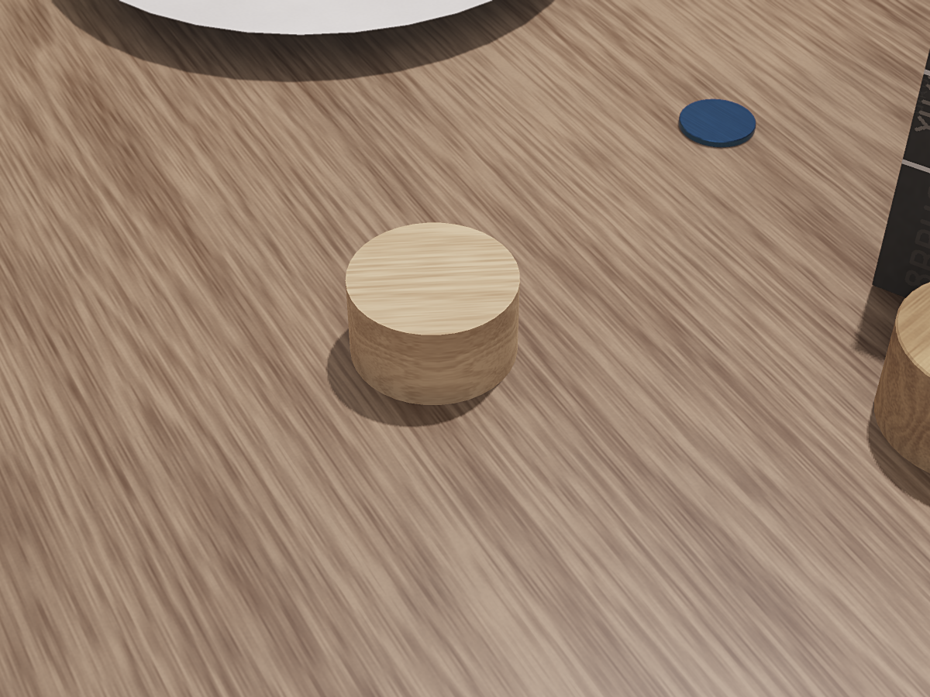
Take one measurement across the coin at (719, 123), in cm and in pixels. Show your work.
Real size ~ 2.1 cm
Opposite edges: (679, 123), (756, 123)
Size in the image = 756 - 679 = 77 px
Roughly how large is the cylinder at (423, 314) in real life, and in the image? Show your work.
Real size ~ 3.7 cm
Opposite edges: (348, 314), (518, 314)
Size in the image = 518 - 348 = 170 px
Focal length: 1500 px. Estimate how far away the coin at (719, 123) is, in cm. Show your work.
Distance = focal length * real size / size in the image = 1500 * 2.1 / 77 = 40.9 cm
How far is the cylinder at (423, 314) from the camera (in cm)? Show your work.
Distance = focal length * real size / size in the image = 1500 * 3.7 / 170 = 32.6 cm
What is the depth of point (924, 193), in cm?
33.9
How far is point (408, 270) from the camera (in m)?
0.335
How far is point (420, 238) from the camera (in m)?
0.343
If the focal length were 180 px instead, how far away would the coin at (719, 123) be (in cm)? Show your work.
Distance = focal length * real size / size in the image = 180 * 2.1 / 77 = 4.9 cm
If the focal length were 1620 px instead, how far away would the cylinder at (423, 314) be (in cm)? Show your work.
Distance = focal length * real size / size in the image = 1620 * 3.7 / 170 = 35.3 cm
